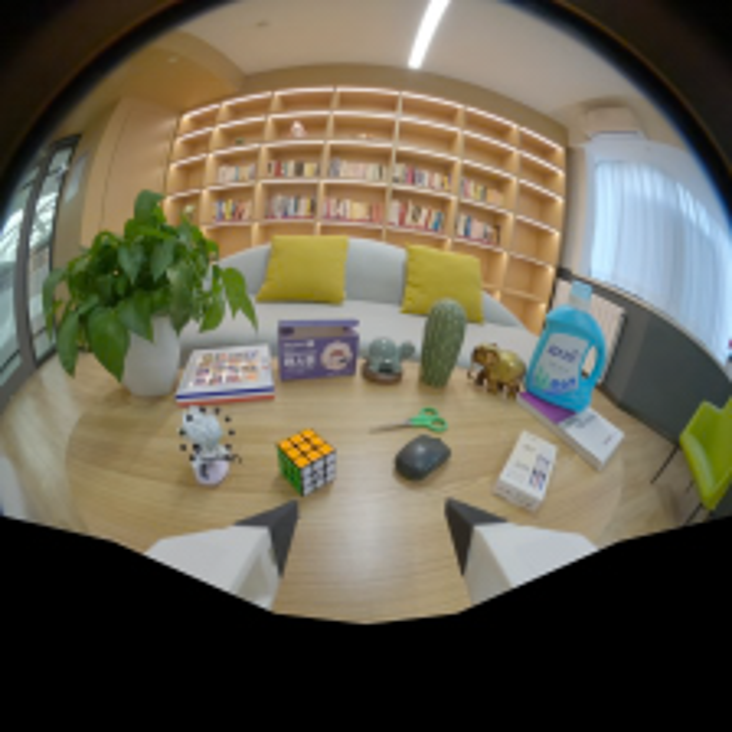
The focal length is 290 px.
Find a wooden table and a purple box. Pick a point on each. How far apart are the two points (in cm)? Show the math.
Wooden table: at (361, 563), depth ≈ 24.6 cm
Purple box: at (318, 351), depth ≈ 55.3 cm
Offset across the image ≈ 25.2 cm
Depth offset = 55.3 - 24.6 = 30.7 cm
Total distance = sqrt(offset across the image^2 + depth offset^2) = sqrt(25.2^2 + 30.7^2) = 39.7 cm
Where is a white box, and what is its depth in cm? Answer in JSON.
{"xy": [527, 468], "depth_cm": 35.0}
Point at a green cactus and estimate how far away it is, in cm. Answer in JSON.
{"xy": [442, 341], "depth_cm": 54.2}
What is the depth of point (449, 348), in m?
0.55
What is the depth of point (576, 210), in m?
2.00
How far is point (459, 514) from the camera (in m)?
0.11
